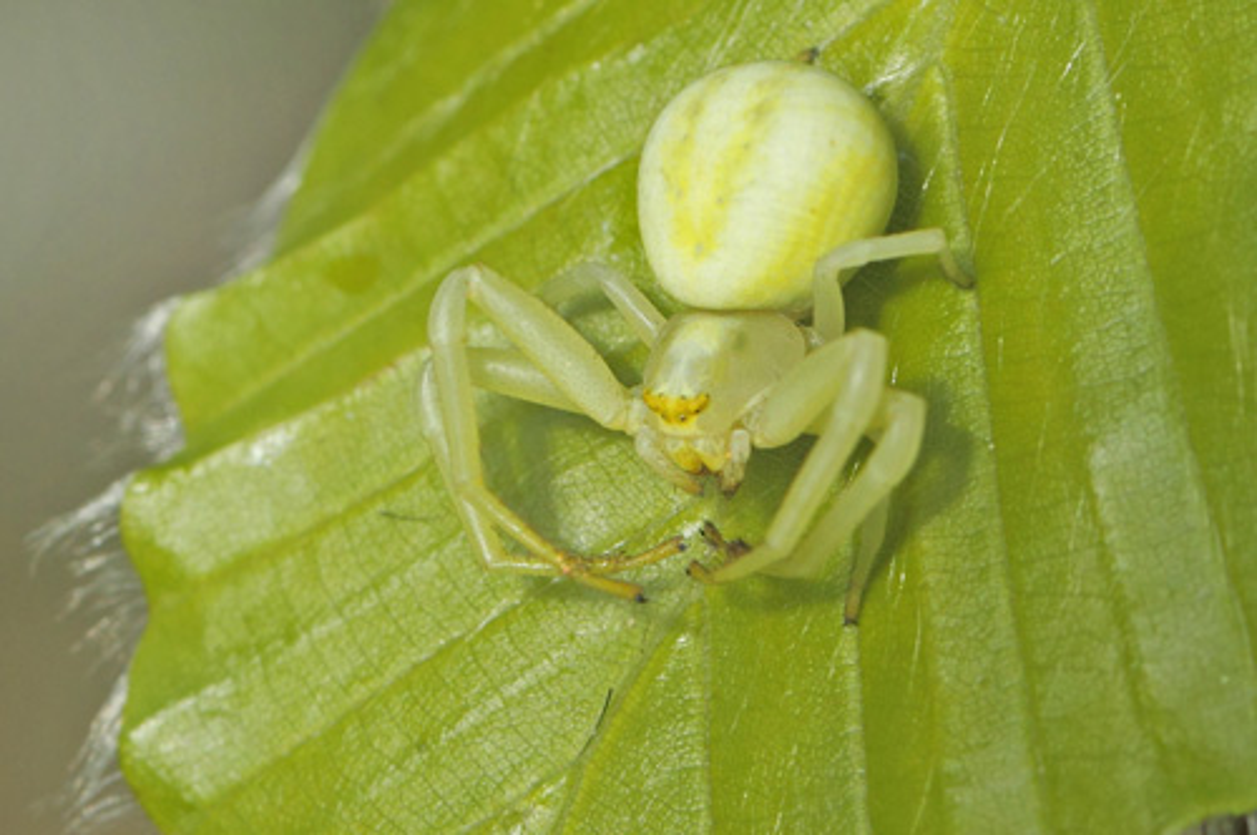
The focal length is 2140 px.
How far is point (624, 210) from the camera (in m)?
0.044
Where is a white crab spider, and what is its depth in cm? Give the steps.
Pixel: (737, 345)
Edge pixels: (521, 567), (883, 124)
Apparent size = sqrt((883 - 521)^2 + (567 - 124)^2) = 572 px
Physical size: about 1.1 cm
Distance from the camera = focal length * physical size / apparent size = 2140 * 1.1 / 572 = 4.1 cm
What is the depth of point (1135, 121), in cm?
3.8
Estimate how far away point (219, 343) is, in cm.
4.7
